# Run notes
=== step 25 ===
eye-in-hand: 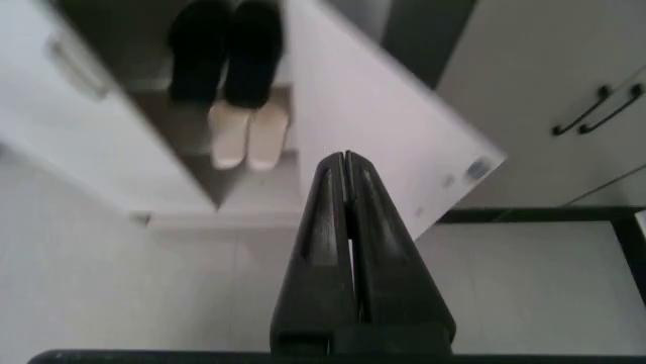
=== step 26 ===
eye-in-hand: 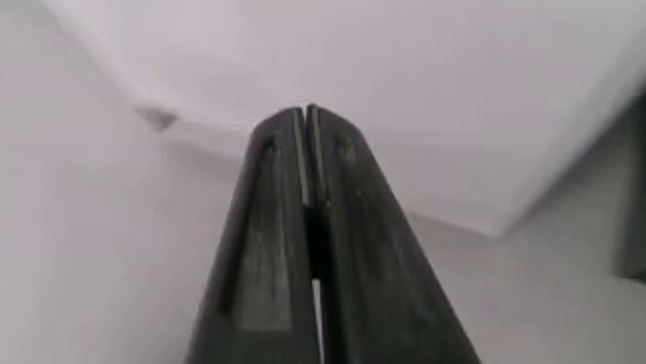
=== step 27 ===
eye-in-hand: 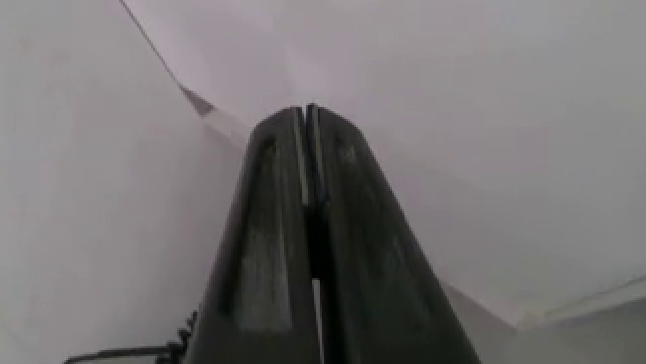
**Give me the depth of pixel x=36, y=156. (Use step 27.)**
95.3 centimeters.

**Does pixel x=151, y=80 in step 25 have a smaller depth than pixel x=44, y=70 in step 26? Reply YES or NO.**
YES.

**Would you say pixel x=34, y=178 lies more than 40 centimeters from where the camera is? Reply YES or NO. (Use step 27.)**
YES.

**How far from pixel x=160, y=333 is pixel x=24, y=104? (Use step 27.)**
42.4 centimeters.

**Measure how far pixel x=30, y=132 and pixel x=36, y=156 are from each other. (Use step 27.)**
4.2 centimeters.

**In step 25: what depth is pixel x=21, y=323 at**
92.4 centimeters.

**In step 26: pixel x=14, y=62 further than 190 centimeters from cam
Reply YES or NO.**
NO.

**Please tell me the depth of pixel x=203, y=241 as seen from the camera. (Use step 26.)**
94.5 centimeters.

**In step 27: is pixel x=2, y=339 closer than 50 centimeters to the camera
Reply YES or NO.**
NO.

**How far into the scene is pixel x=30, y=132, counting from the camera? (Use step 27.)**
96.4 centimeters.

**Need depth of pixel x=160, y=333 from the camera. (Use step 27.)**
87.9 centimeters.

